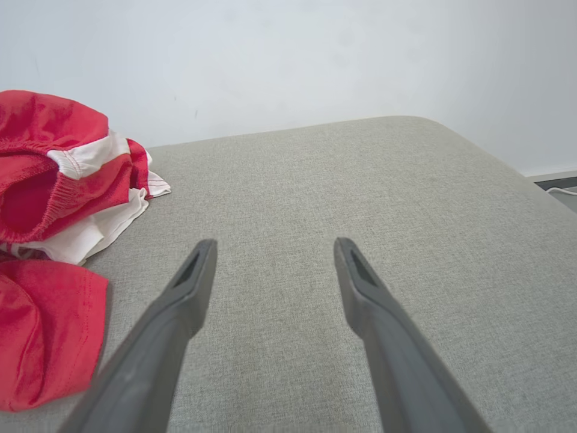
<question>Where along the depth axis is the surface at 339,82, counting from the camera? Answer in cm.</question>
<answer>Its depth is about 60.1 cm.</answer>
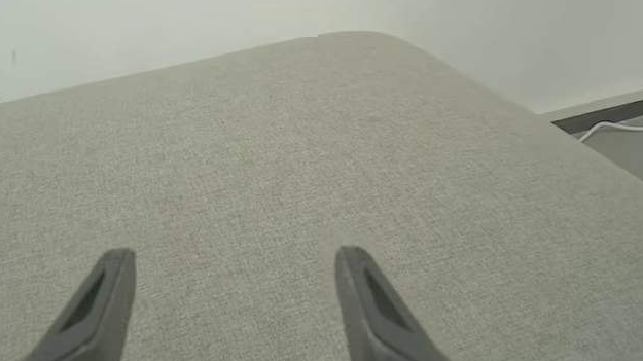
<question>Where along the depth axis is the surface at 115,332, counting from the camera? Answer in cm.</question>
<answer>Its depth is about 8.5 cm.</answer>
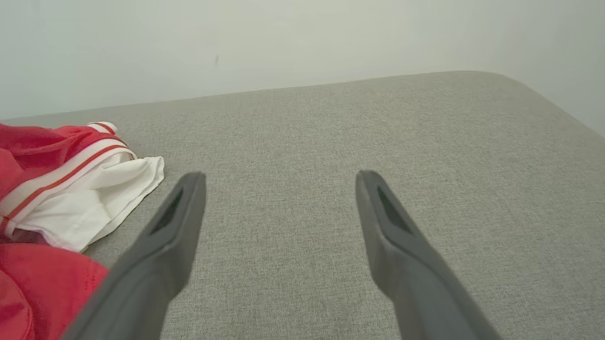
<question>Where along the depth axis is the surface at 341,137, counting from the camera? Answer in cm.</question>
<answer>Its depth is about 37.3 cm.</answer>
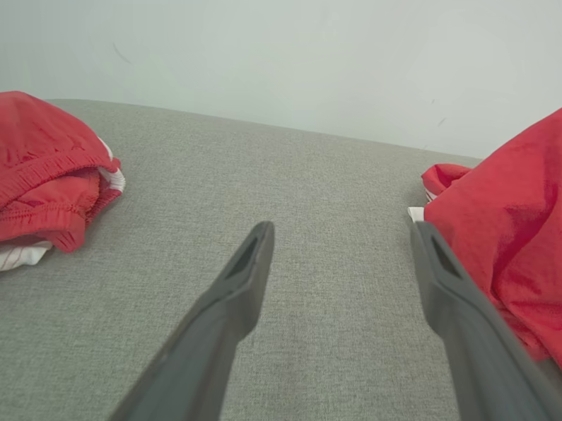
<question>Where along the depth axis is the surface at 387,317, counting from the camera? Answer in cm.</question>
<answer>Its depth is about 23.1 cm.</answer>
